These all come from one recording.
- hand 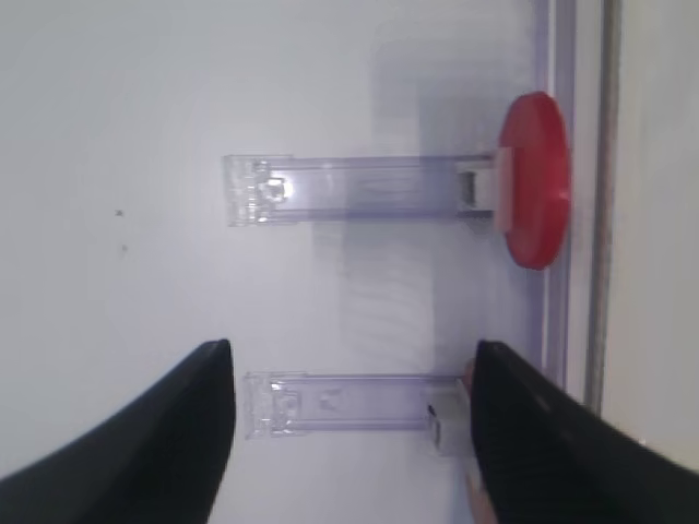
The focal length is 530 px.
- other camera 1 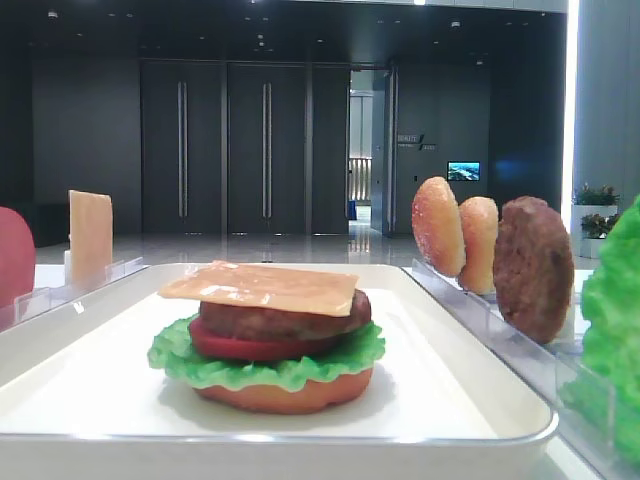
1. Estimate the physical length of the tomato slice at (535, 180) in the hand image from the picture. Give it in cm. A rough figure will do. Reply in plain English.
Physically, the tomato slice at (535, 180) in the hand image is about 8 cm in length.
